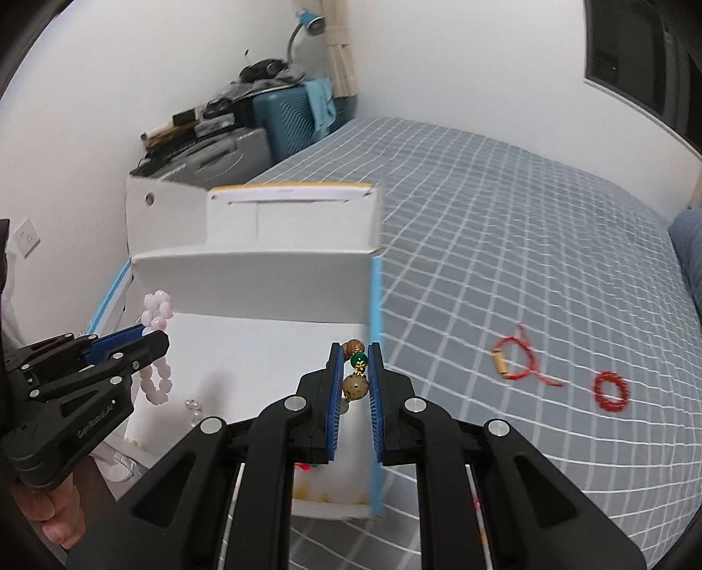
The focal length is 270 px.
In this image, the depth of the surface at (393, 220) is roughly 54.9 cm.
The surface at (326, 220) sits 48.2 cm from the camera.
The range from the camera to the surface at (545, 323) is 34.2 cm.
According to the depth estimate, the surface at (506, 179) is 70.0 cm from the camera.
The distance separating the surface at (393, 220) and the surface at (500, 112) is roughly 75.4 cm.
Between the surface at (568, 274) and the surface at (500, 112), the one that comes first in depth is the surface at (568, 274).
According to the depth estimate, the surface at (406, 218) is 55.4 cm from the camera.
